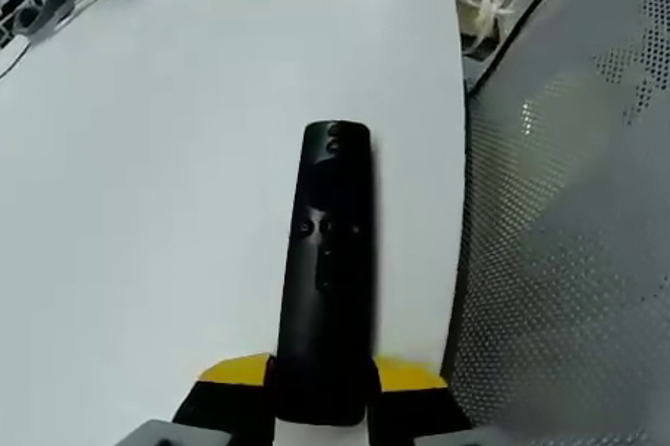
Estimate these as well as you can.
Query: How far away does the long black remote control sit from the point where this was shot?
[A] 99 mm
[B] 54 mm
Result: [A]
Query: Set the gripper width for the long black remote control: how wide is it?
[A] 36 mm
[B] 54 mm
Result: [A]
